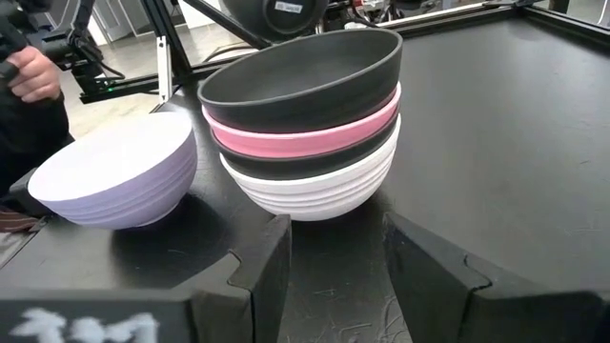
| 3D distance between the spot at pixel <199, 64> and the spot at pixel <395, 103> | 68.1 cm |
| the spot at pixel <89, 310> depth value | 3.5 cm |
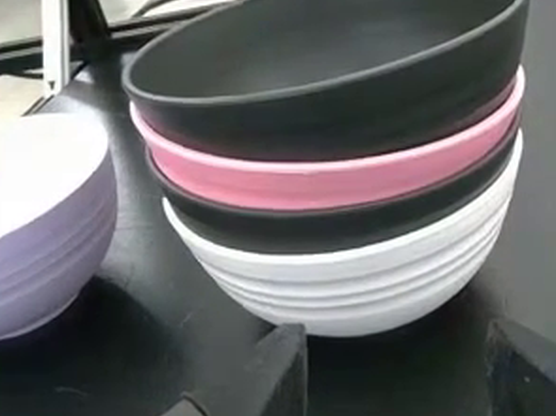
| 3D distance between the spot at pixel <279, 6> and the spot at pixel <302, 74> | 3.3 cm |
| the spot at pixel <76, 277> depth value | 30.2 cm |
